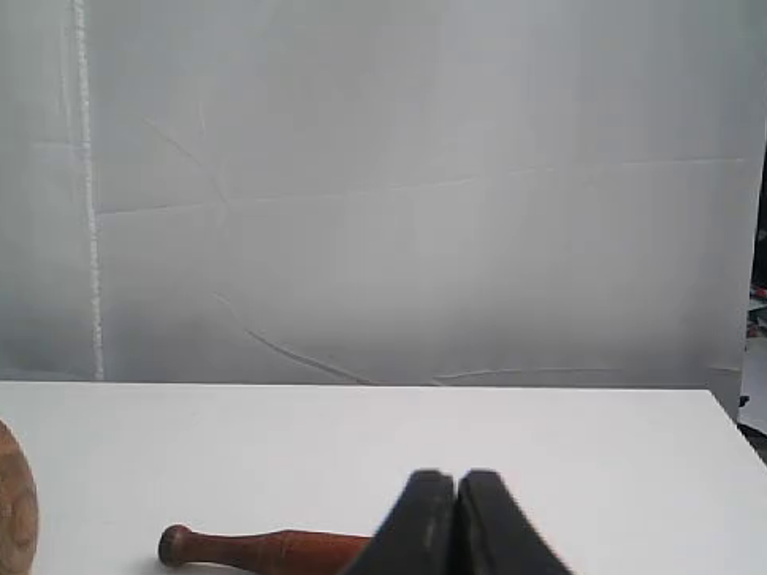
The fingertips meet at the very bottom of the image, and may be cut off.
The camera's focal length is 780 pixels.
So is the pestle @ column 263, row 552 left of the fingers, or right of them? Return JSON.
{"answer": "left"}
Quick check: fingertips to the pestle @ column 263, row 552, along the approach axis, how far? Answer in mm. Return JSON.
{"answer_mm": 286}
